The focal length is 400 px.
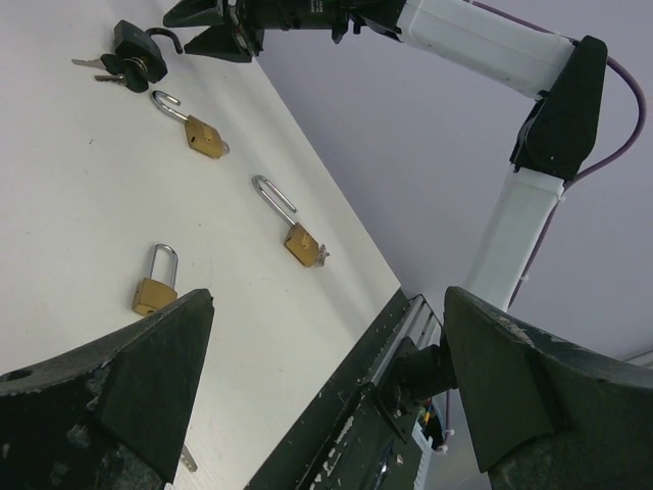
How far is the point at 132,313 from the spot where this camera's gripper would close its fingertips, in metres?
0.202

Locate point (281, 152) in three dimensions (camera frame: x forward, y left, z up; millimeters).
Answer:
(661, 86, 152)

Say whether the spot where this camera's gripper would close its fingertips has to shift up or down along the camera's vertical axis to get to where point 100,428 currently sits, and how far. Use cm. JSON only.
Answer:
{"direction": "down", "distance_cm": 1.7}

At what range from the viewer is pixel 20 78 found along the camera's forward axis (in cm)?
31.9

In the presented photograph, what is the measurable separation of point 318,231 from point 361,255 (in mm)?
121

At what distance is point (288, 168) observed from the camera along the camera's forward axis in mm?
648

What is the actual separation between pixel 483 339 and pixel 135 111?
42.5 centimetres

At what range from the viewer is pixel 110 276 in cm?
29.0

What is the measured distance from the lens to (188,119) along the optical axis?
1.548 ft

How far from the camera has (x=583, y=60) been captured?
38.1cm

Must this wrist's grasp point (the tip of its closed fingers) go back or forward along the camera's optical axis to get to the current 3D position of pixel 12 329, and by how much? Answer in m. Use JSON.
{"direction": "forward", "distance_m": 0.074}

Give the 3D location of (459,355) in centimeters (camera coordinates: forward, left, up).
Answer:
(13.0, -4.1, -3.6)

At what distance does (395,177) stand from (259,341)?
545mm

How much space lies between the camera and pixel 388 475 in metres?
0.417

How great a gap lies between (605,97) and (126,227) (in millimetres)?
748

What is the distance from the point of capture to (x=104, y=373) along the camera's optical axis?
0.078 meters

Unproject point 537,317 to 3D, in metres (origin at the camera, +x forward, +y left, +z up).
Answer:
(0.778, -0.402, -0.145)

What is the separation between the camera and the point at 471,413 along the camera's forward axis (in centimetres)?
11.9

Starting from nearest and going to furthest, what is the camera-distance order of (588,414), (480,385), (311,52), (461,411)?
1. (588,414)
2. (480,385)
3. (461,411)
4. (311,52)

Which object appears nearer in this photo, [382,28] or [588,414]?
[588,414]

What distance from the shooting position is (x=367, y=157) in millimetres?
844

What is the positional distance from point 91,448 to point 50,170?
294 millimetres

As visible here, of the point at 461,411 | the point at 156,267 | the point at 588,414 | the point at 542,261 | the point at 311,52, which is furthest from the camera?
the point at 311,52

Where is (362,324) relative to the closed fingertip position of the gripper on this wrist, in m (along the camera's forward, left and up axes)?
(0.420, -0.045, -0.095)

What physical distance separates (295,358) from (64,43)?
1.263 feet

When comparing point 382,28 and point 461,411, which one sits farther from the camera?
point 461,411

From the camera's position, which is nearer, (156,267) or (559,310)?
(156,267)
